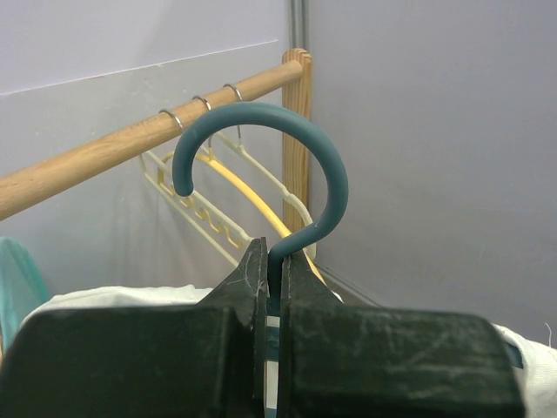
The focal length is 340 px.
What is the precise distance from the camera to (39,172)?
0.256m

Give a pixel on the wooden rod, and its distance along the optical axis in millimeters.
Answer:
[113,148], 295 millimeters

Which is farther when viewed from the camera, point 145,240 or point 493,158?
point 145,240

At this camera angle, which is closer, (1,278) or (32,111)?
(1,278)

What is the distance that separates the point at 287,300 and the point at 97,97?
1.750ft

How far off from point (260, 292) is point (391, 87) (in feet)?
2.027

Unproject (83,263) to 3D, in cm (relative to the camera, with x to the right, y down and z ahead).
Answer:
(-33.7, 9.1, 58.2)

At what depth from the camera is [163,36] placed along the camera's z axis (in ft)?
1.761

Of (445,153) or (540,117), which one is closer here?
(540,117)

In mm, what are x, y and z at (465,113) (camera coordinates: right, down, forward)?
(300, -156, 544)

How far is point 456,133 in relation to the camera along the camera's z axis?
567 millimetres

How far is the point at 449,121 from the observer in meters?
0.567

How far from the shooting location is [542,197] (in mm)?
512

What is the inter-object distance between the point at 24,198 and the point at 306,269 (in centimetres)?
24.2

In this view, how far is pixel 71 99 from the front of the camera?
1.574ft

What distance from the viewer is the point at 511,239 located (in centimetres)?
57.2

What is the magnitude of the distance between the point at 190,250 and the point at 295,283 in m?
0.672

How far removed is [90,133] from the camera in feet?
1.683
